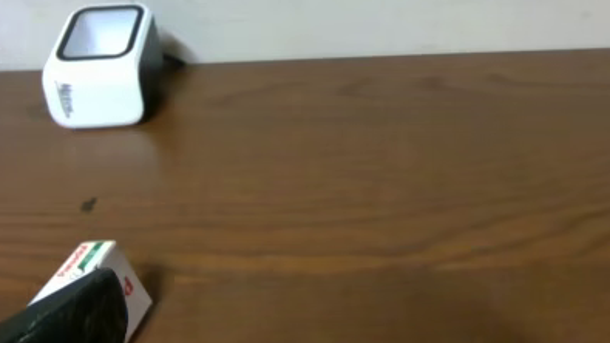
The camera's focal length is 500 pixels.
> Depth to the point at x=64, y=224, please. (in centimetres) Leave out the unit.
39.5
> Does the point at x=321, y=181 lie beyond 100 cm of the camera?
no
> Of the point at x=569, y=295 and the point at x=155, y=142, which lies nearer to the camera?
point at x=569, y=295
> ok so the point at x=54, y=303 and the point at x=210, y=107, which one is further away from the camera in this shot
point at x=210, y=107
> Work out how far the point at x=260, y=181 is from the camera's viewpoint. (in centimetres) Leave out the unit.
41.6
